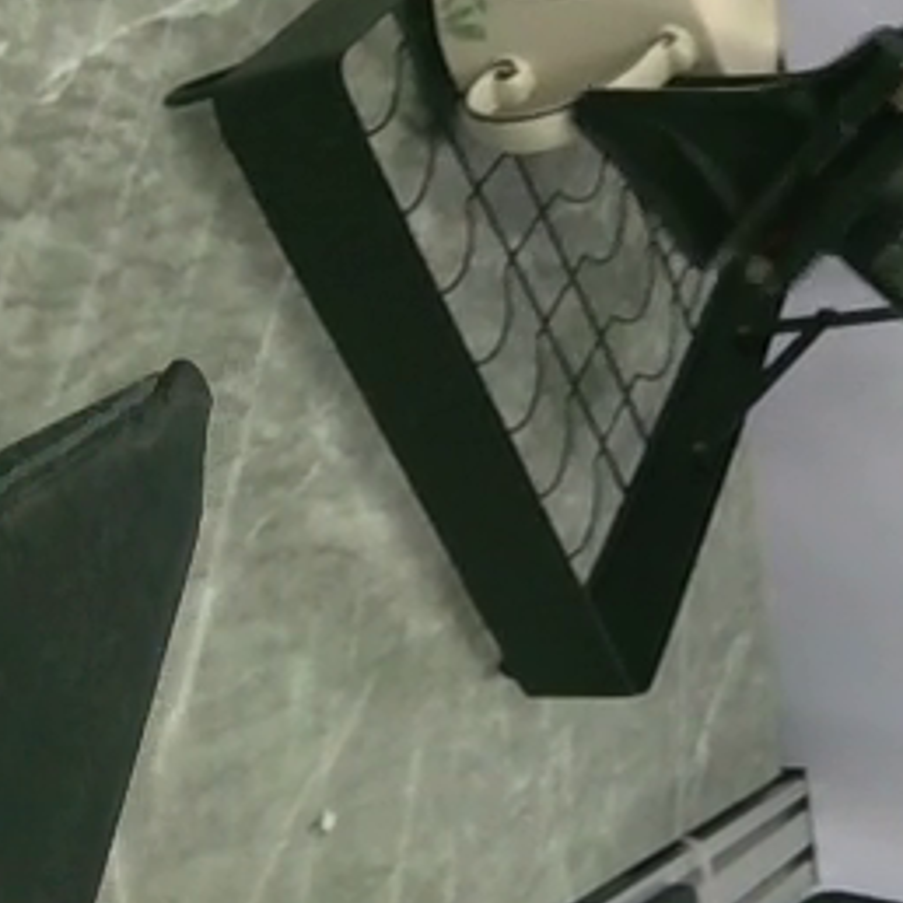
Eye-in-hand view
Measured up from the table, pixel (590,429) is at 2 cm.
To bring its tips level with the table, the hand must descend 25 cm.
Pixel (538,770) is 0 cm above the table.
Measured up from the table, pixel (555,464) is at 2 cm.
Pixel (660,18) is 12 cm above the table.
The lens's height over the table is 32 cm.
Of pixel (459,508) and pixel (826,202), pixel (459,508) is lower.
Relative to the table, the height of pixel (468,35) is 4 cm.
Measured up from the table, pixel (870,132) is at 21 cm.
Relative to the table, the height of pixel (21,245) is 0 cm.
